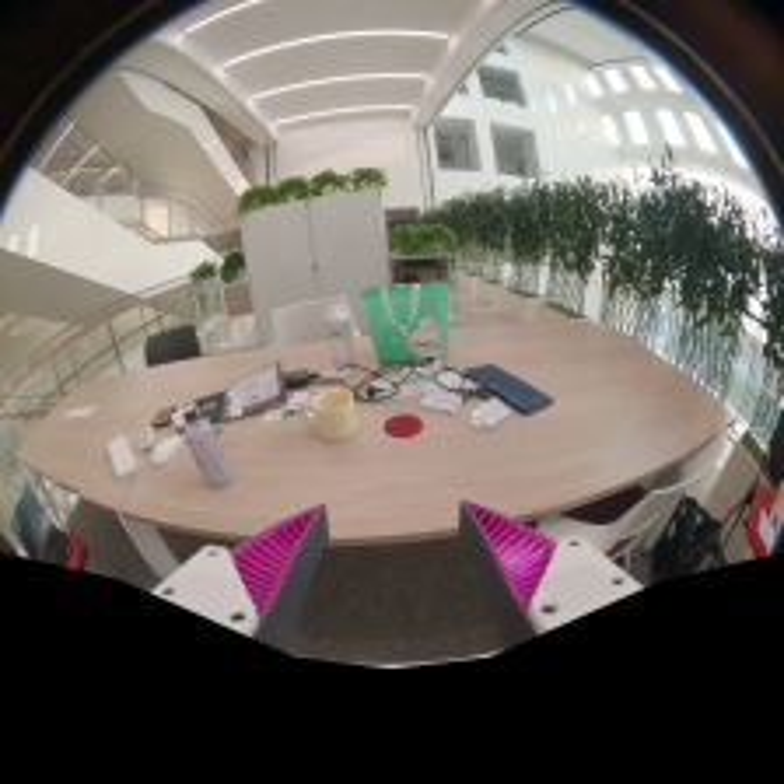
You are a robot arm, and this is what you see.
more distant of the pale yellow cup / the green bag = green bag
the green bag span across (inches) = 10
